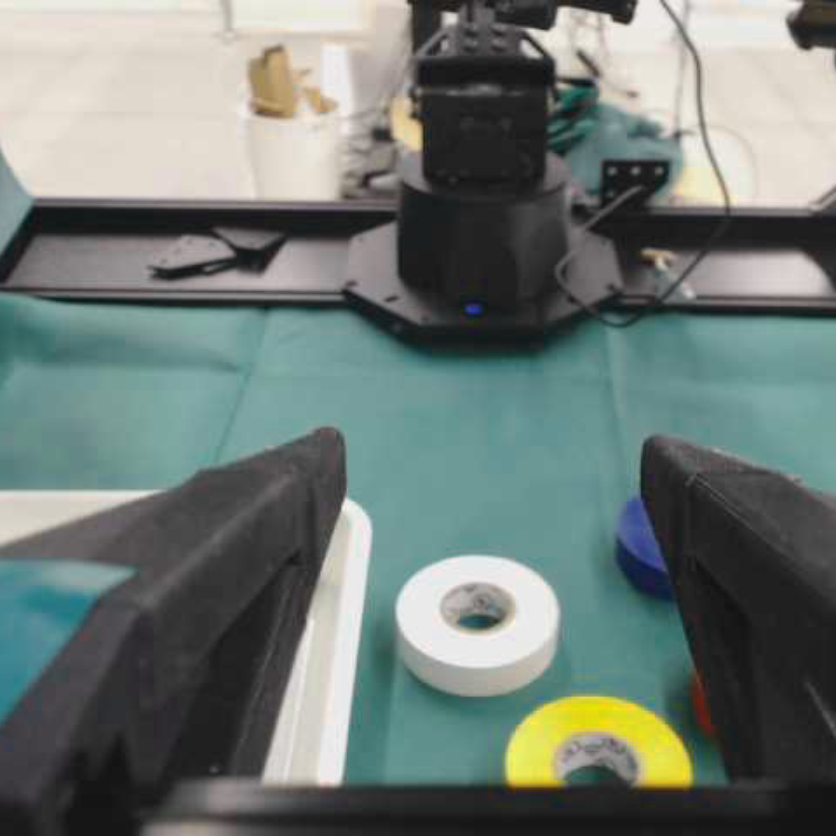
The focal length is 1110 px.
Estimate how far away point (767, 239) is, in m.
0.952
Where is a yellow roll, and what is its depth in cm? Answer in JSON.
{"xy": [575, 732], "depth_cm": 46.4}
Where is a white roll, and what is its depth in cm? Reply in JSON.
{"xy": [493, 657], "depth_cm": 49.8}
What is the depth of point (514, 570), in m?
0.549
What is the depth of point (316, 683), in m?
0.505
